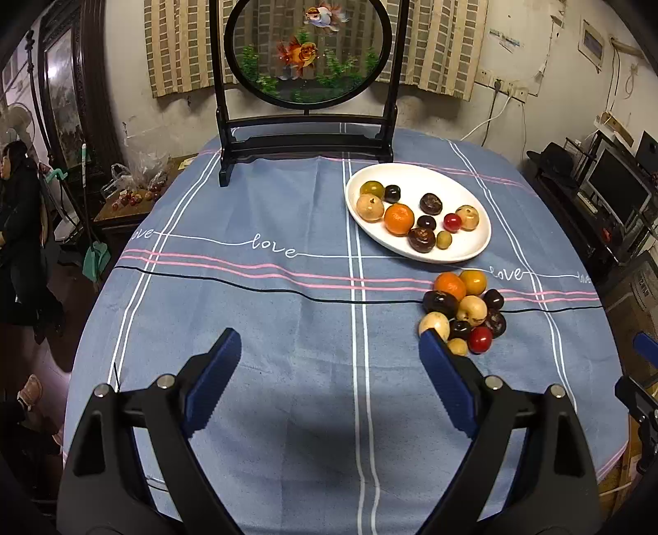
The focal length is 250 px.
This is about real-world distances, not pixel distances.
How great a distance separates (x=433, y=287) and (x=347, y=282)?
0.373ft

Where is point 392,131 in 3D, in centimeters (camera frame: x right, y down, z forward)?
(13.4, -27.0, 46.5)

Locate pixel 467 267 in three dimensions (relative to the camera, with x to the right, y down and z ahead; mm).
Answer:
(212, 10, 345)

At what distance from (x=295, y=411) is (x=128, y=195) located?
1.184 m

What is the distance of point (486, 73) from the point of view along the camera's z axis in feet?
2.472

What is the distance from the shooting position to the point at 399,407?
0.222 meters

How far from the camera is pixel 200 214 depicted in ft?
1.278

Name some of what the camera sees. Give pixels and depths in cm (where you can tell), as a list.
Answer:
- white oval plate (472, 251): 34.3 cm
- person (16, 230)

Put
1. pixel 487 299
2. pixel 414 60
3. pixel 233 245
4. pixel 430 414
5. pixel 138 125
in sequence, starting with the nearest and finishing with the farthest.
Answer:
pixel 430 414 < pixel 487 299 < pixel 233 245 < pixel 414 60 < pixel 138 125

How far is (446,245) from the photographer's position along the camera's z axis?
35.0 centimetres

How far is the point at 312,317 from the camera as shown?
28.7 cm

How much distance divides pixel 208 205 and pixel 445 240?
1.309ft

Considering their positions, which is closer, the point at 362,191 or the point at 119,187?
the point at 362,191

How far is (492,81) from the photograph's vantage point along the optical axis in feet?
2.558

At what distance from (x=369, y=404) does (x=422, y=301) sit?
146mm

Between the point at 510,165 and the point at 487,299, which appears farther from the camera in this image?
the point at 510,165

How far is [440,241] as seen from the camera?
351mm

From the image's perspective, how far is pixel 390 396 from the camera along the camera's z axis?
0.757 ft
